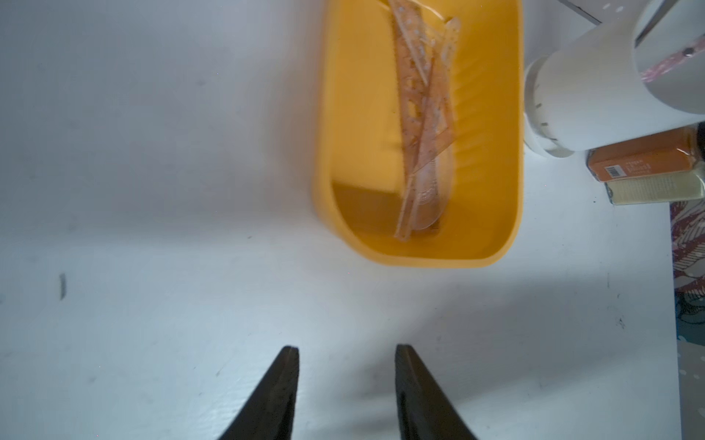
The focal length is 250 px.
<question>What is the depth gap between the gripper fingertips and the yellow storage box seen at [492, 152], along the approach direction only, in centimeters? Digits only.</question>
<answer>15.2</answer>
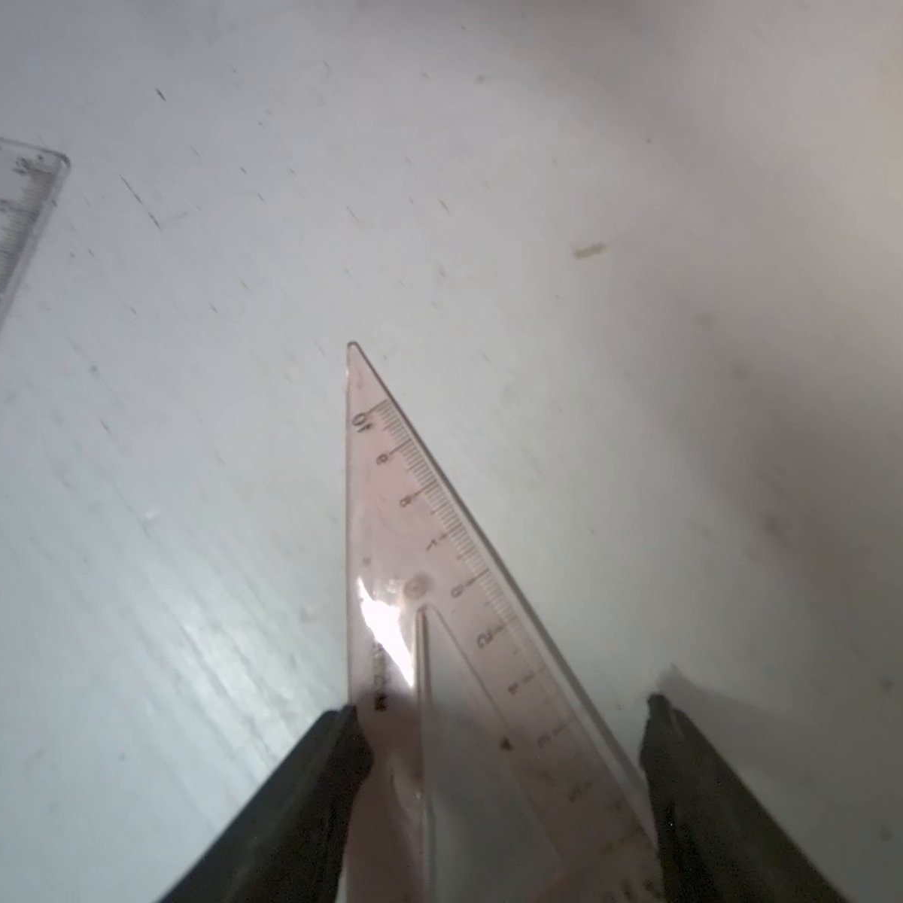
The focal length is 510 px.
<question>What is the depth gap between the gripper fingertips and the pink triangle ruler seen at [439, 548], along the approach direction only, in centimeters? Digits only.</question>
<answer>2.0</answer>
